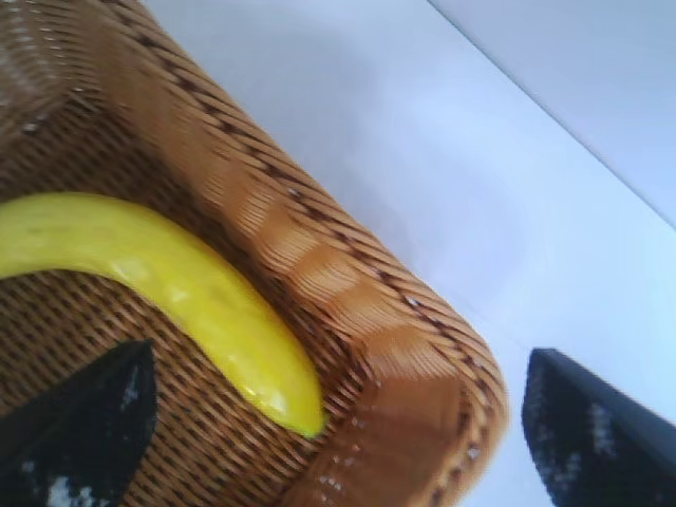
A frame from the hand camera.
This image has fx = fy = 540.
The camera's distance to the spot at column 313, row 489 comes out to 0.243 meters.
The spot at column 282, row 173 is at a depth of 0.200 meters.
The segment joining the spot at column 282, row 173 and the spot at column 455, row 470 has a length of 0.123 meters.
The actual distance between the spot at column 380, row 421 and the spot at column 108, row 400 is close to 0.166 meters.
